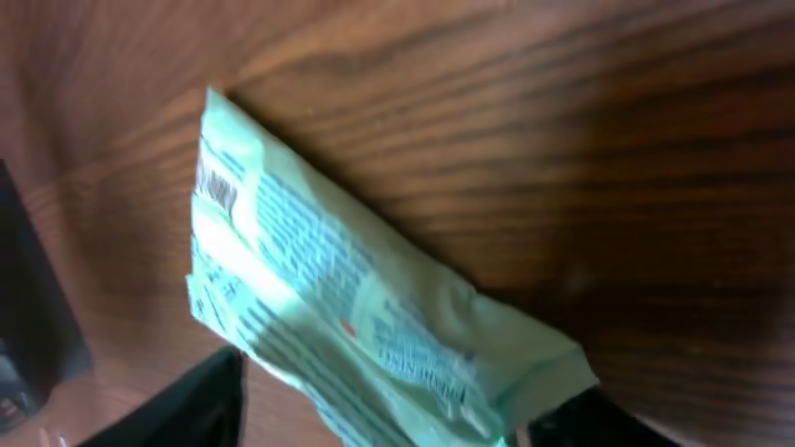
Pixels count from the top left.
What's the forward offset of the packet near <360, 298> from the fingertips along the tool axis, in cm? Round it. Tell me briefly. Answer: 1 cm more.
